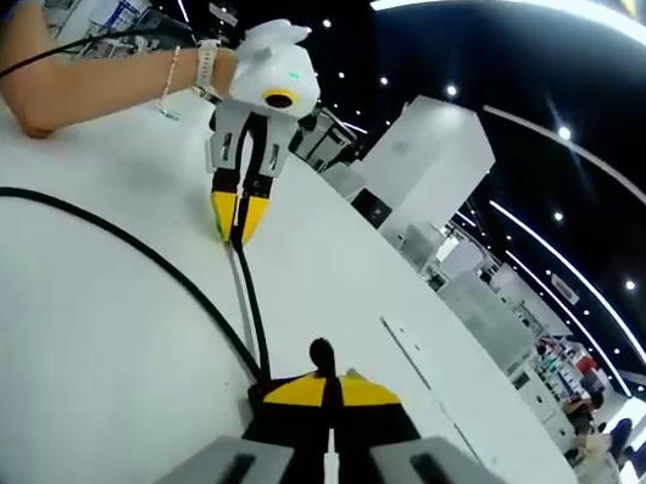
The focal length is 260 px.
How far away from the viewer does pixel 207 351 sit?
0.127 metres

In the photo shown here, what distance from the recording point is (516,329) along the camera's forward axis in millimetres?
705

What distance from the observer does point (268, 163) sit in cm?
23.6

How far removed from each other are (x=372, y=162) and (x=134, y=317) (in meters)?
3.488

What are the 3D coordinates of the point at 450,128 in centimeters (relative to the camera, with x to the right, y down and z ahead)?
(151.2, -138.1, 260.0)

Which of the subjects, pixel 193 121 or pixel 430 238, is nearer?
pixel 193 121

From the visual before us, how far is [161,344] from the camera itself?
0.357ft

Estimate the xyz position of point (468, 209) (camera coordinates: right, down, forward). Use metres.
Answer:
(3.325, -0.786, 5.190)

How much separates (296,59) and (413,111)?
3605mm

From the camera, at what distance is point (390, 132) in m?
3.272

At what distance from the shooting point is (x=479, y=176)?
309.5 cm

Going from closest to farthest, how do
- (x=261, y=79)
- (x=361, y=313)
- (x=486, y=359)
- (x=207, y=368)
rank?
1. (x=207, y=368)
2. (x=261, y=79)
3. (x=361, y=313)
4. (x=486, y=359)

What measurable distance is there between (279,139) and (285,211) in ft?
0.761

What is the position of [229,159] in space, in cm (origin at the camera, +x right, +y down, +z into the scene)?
(-8.5, -7.6, 21.6)

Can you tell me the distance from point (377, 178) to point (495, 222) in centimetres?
380.2

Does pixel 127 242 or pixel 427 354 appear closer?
pixel 127 242

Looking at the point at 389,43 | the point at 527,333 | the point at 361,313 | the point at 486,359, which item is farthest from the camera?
the point at 389,43

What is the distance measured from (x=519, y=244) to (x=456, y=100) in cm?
386.5

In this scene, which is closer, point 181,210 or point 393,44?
point 181,210

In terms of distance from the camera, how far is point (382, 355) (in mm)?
256

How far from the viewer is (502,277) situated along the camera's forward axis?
5.104 metres

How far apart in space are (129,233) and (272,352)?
0.450 ft

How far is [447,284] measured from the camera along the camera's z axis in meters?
0.996
